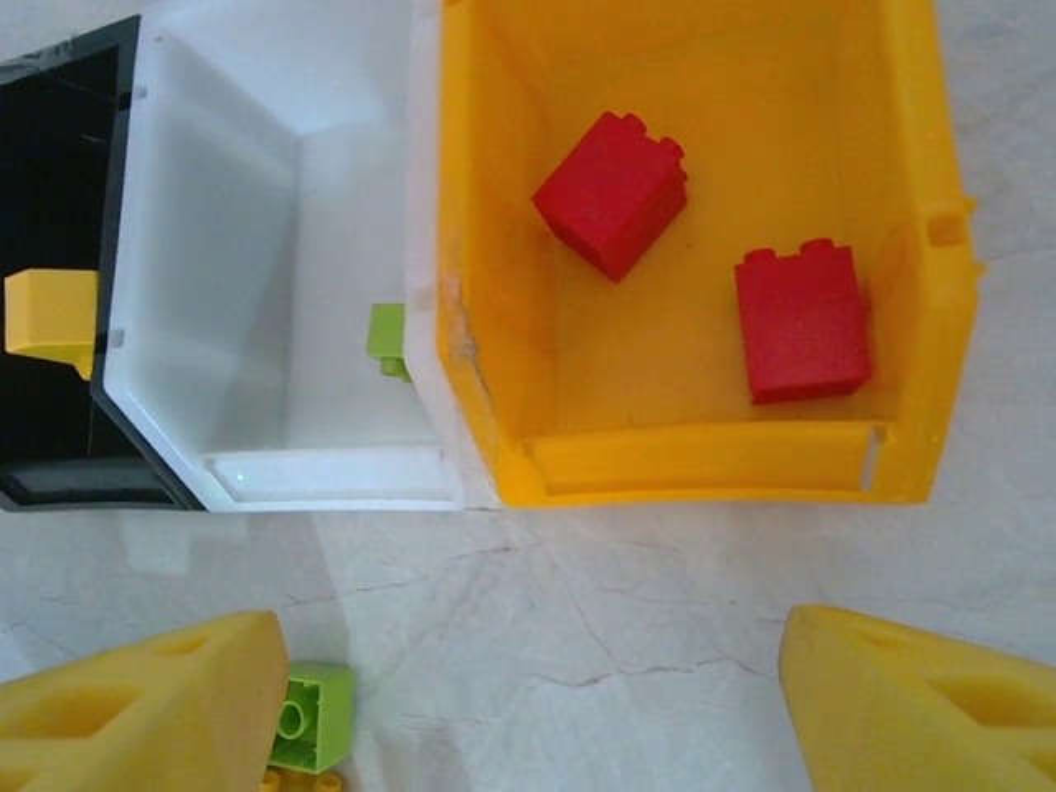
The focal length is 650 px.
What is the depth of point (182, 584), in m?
0.289
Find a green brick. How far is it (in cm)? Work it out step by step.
Location: (390, 340)
Edges: (384, 303), (389, 376)
Apparent size = √((389 − 384)² + (376 − 303)²) = 73 px
True size ≈ 2.6 cm
Distance = focal length × true size ÷ apparent size = 650 × 2.6 ÷ 73 = 23.2 cm
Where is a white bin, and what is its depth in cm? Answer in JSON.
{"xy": [231, 182], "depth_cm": 25.5}
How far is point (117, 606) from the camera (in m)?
0.301
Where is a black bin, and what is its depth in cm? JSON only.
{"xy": [50, 182], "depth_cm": 30.7}
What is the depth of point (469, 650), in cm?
23.9
